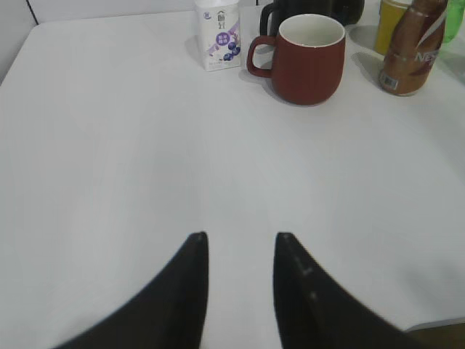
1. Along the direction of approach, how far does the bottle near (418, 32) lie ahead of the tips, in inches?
13.2
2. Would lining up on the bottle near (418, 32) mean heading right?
Yes
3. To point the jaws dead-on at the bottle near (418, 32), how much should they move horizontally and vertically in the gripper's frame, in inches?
right by 8.1, up by 2.6
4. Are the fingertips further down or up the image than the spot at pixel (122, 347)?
Up
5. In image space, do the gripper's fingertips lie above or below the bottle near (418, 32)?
Below
